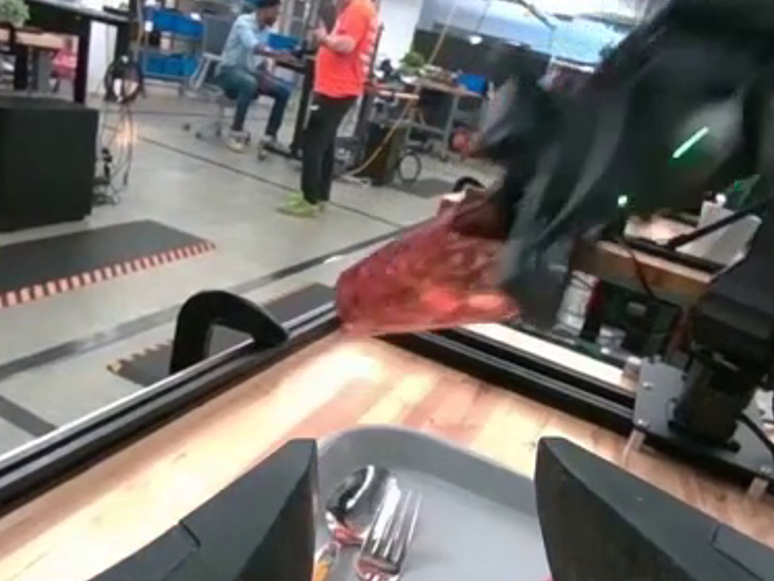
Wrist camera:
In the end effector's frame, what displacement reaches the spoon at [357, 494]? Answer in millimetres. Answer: left by 21, then down by 169, then forward by 266
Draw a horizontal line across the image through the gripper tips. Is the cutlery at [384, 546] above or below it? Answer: below
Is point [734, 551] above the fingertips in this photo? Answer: no
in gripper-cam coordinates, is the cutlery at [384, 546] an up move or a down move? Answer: down
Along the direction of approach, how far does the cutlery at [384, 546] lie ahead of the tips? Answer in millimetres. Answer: 231
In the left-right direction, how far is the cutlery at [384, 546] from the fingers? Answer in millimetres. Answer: left by 5
